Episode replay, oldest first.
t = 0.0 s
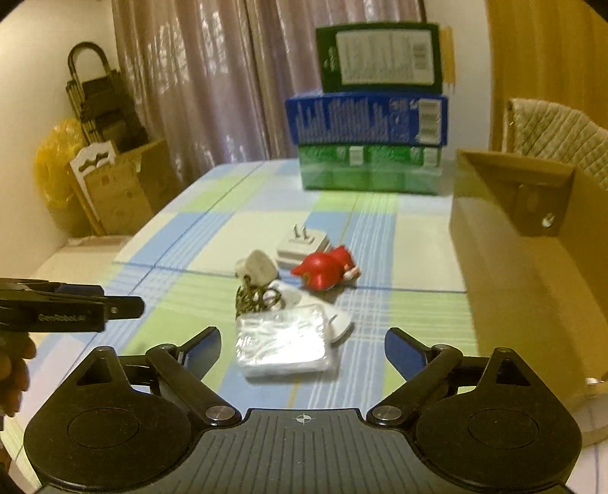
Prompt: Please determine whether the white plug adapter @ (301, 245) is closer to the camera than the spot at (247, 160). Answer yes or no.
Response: yes

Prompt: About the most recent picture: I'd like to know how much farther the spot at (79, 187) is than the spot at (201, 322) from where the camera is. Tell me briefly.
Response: Looks like 0.750 m.

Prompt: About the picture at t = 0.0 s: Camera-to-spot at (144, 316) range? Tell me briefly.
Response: Maybe 0.334 m.

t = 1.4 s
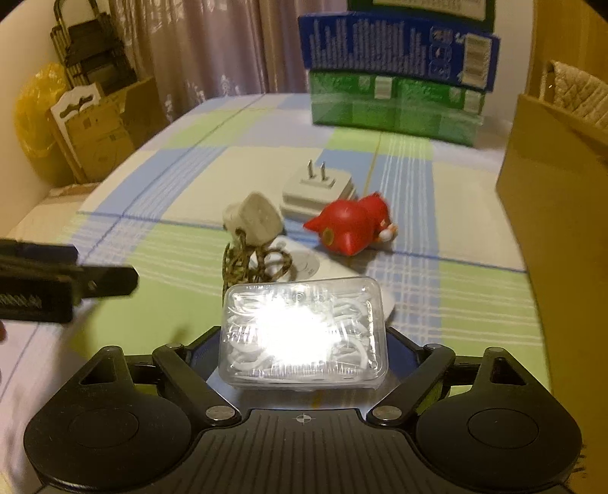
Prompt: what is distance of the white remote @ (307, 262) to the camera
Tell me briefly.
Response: About 0.216 m from the camera.

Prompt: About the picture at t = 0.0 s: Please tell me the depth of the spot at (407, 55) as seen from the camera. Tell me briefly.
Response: Approximately 0.334 m.

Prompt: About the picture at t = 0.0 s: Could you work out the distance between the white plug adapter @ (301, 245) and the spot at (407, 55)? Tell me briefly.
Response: Roughly 0.345 m in a straight line.

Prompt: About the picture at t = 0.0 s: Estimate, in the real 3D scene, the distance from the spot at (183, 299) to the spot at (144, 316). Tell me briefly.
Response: About 0.062 m apart.

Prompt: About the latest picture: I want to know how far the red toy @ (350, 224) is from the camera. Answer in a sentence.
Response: I'd say 0.206 m.

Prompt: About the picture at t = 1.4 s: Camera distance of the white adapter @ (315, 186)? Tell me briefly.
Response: 0.255 m from the camera.

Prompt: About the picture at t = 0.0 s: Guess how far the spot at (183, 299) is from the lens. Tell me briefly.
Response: 0.353 m or so.

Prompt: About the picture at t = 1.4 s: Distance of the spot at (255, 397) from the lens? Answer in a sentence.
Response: It's 0.144 m away.

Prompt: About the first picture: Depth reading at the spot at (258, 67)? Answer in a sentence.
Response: I'd say 1.200 m.

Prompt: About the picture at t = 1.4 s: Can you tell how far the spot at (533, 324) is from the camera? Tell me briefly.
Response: Looks like 0.167 m.

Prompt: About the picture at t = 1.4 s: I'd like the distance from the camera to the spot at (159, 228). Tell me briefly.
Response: Roughly 0.282 m from the viewpoint.

